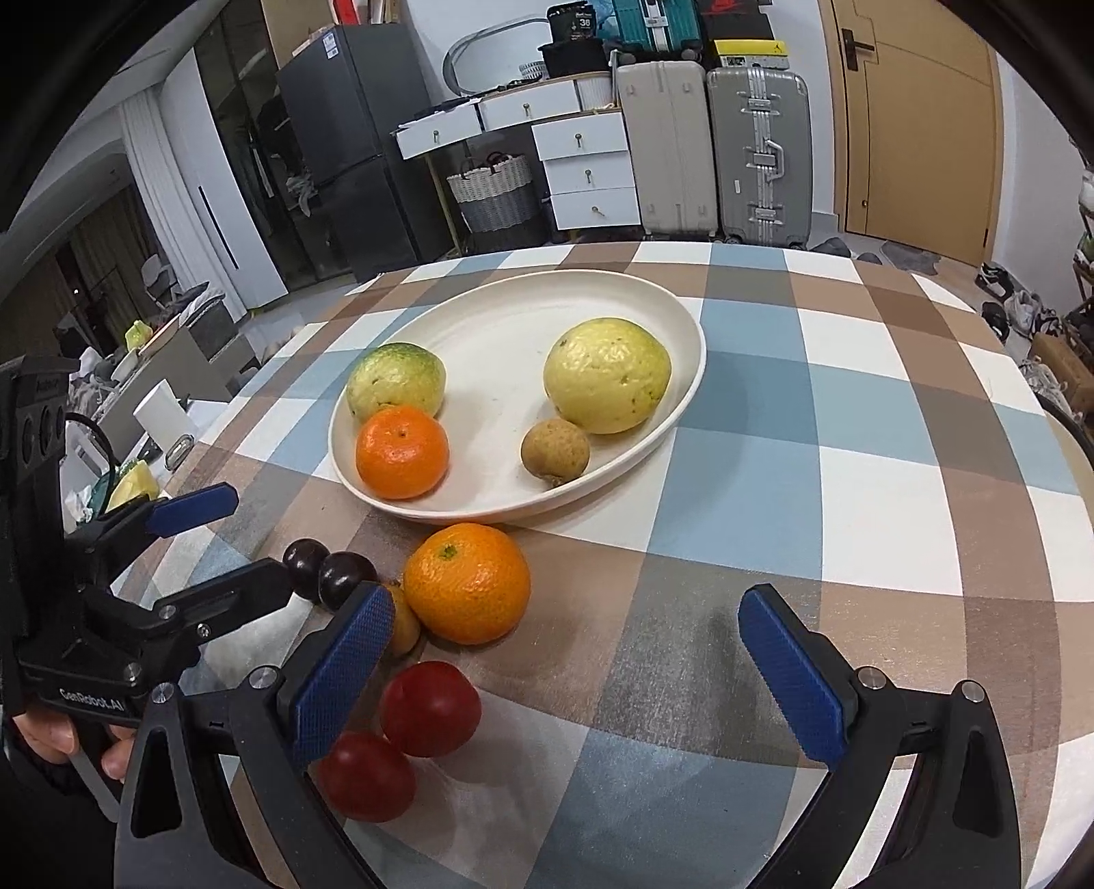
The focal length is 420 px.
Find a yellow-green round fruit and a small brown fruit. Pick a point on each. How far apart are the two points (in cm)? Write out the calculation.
Yellow-green round fruit: at (606, 371), depth ≈ 14.7 cm
Small brown fruit: at (552, 448), depth ≈ 15.2 cm
Gap across the image ≈ 3.3 cm
Depth gap = 15.2 − 14.7 = 0.5 cm
Total distance = √(gap across the image² + depth gap²) = √(3.3² + 0.5²) = 3.3 cm
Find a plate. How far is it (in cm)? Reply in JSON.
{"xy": [491, 334], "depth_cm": 25.7}
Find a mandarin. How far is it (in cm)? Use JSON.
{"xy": [401, 442], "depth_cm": 16.0}
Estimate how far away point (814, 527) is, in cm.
13.3
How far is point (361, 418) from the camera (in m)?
0.18
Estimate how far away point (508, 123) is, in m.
1.16
